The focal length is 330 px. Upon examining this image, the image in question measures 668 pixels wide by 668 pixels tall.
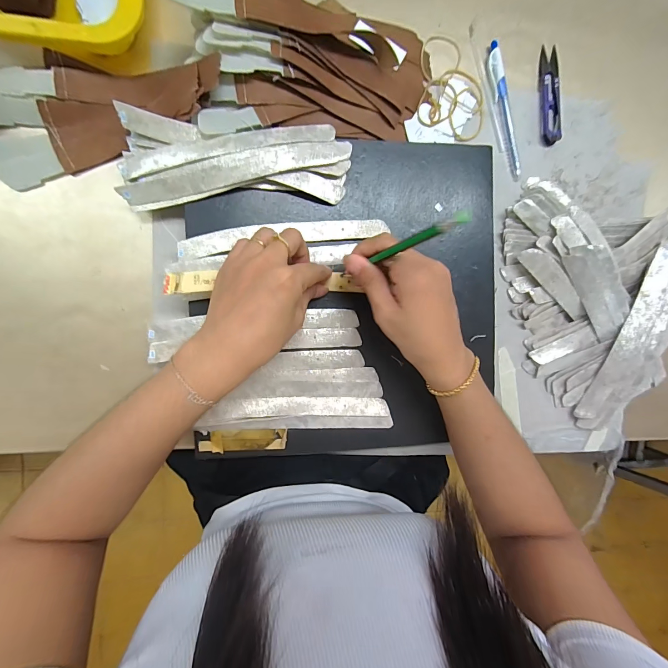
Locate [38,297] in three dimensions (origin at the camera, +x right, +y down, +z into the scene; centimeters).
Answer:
(-27.7, -3.5, 31.2)

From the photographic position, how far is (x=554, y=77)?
355 mm

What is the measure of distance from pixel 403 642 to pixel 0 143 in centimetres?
48.6

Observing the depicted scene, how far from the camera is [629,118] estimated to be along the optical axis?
37.4 centimetres

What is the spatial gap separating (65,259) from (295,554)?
0.33 metres

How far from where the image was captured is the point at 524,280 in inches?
14.36

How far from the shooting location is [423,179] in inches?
12.87

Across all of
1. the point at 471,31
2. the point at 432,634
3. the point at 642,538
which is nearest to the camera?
the point at 432,634

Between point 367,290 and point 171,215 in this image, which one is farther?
point 171,215

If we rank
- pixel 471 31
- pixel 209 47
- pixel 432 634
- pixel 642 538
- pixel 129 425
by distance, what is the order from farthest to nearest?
pixel 642 538 > pixel 471 31 > pixel 209 47 > pixel 129 425 > pixel 432 634

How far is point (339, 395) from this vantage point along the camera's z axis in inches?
13.07

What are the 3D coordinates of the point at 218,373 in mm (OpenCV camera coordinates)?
(-82, 28, 236)

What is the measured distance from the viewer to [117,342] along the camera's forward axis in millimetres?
323

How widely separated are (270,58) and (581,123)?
333 millimetres

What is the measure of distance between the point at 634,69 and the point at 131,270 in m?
0.58

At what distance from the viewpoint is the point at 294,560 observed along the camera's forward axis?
210 millimetres

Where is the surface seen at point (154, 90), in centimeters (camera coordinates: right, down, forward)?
(-16.1, -21.8, 29.9)

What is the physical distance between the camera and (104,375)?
328mm

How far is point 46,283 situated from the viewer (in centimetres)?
31.2

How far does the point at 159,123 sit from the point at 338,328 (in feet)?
0.78

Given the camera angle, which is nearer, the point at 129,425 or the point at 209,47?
the point at 129,425

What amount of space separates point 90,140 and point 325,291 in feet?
0.83

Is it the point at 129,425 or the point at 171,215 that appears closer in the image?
the point at 129,425
